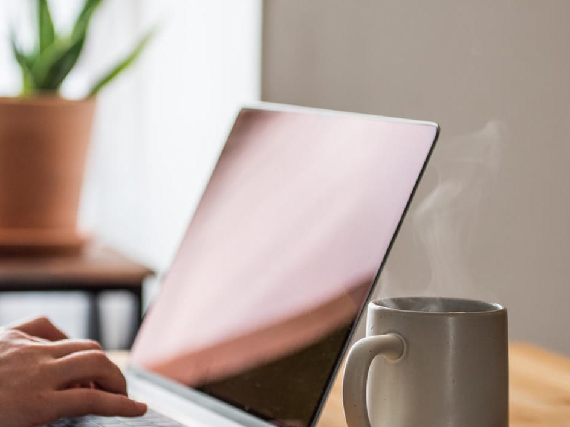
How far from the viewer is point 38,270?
1539mm

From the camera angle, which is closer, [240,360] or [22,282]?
[240,360]

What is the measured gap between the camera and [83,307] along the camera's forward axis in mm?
2256

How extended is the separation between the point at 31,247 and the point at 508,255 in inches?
35.3

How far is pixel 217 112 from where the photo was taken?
1487 mm

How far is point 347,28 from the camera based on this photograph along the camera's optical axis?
3.64 ft

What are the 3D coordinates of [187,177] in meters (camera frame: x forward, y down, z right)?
(1.72, -0.06, -0.17)

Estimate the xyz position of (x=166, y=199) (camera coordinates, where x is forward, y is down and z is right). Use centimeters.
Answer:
(191, -3, -23)

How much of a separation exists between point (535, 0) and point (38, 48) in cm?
100

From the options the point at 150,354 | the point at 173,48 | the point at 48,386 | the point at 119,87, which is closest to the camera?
the point at 48,386

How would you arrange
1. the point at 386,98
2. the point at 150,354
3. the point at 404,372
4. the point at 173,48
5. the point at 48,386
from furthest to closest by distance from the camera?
the point at 173,48
the point at 386,98
the point at 150,354
the point at 48,386
the point at 404,372

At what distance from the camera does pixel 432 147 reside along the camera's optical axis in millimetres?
686

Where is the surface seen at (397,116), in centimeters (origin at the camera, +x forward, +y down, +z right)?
(110, -11, 13)

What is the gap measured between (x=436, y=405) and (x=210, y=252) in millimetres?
370

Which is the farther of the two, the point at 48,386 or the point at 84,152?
the point at 84,152

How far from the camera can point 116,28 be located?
2210 millimetres

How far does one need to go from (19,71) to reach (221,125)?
765 mm

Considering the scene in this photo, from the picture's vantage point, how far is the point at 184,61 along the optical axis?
174 centimetres

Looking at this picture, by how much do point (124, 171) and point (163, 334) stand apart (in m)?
1.37

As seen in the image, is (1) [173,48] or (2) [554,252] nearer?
(2) [554,252]

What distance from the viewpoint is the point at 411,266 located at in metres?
0.78

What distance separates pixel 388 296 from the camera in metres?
0.75

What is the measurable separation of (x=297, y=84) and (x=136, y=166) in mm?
1094
